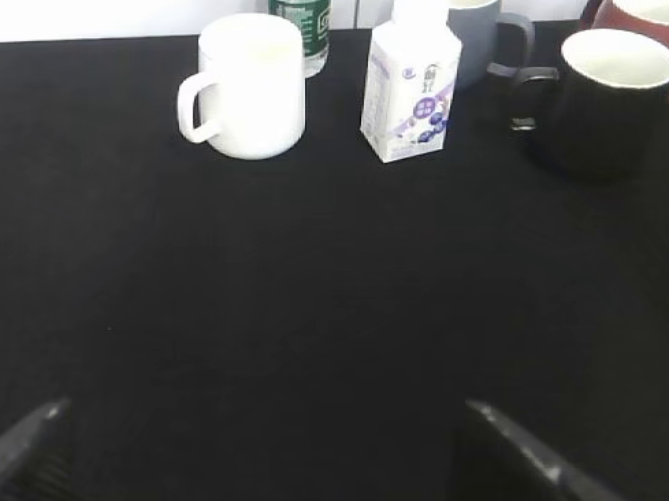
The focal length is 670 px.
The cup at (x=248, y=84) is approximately 9.8 cm in width.
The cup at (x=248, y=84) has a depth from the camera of 50.3 cm.
